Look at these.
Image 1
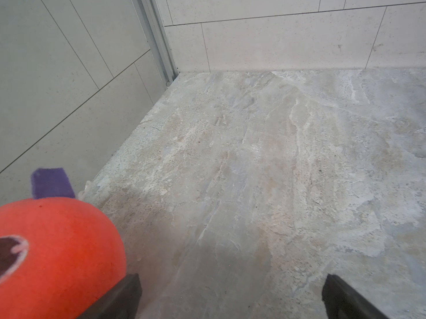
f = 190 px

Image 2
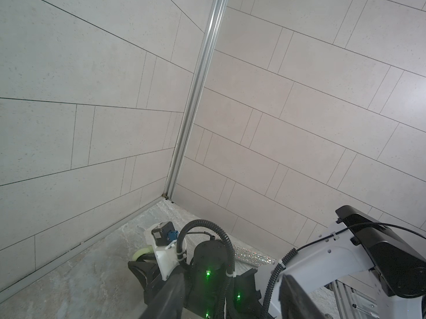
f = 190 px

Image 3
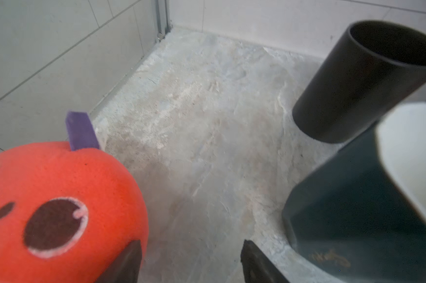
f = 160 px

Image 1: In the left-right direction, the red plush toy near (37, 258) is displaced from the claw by 91 millimeters left.
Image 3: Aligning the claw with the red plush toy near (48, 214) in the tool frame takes 68 millimeters left and 29 millimeters up.
